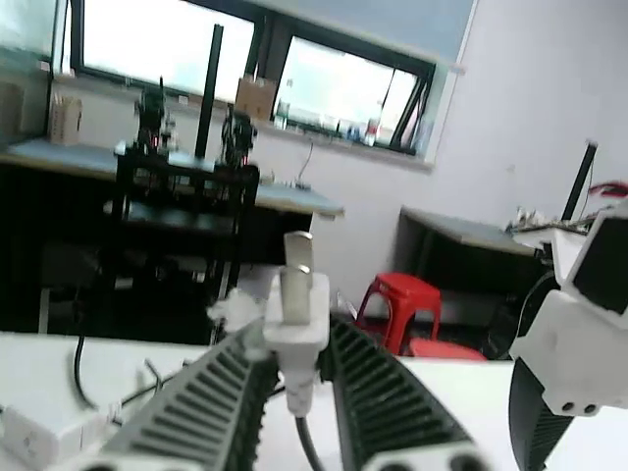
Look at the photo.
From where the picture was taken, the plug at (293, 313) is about 0.11 m away.
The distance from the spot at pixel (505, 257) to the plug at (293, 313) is 1.99 m.
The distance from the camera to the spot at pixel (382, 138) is 1.85 m.
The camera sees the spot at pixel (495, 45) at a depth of 1.78 m.
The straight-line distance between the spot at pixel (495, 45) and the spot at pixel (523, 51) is 0.14 m.
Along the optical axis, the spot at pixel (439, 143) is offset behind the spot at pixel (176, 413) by 1.77 m.
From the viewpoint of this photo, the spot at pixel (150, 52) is 1.53 m away.
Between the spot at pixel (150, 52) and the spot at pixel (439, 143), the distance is 1.16 m.
